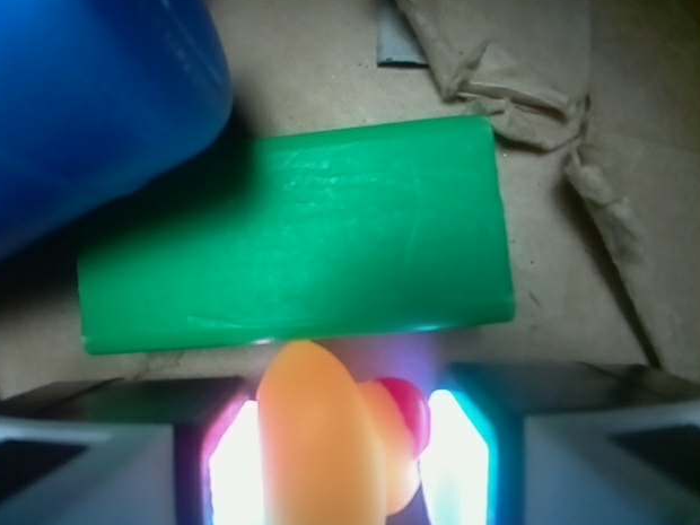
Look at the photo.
> Please report the distance between the lens and the surface at [523, 173].
2.5 inches.
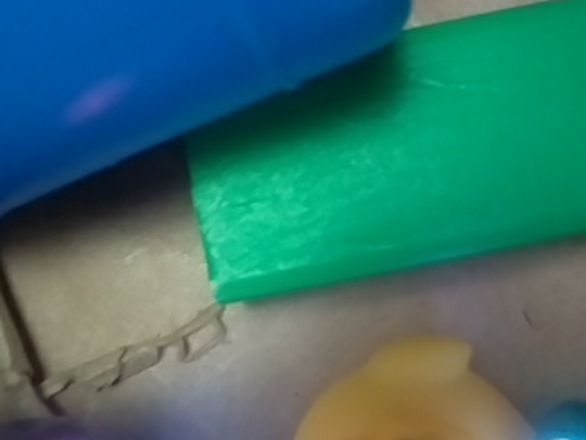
> Please report the distance between the lens and the surface at [200, 294].
3.1 inches.
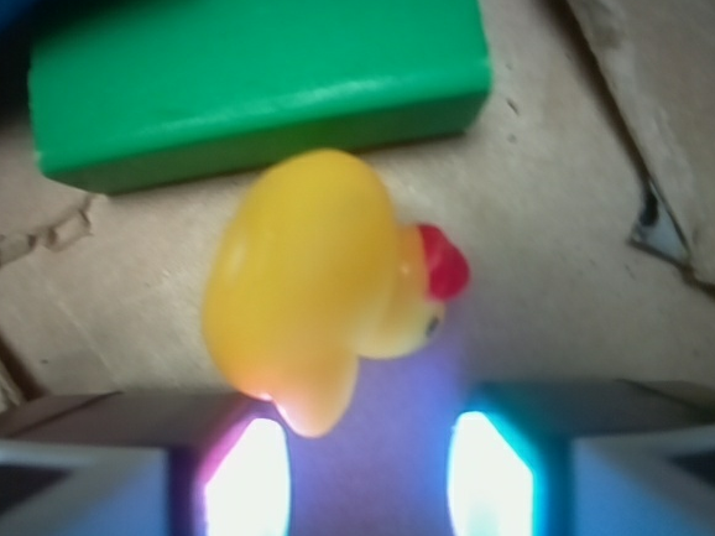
> Please report the distance between the lens and the surface at [578, 291].
2.5 inches.
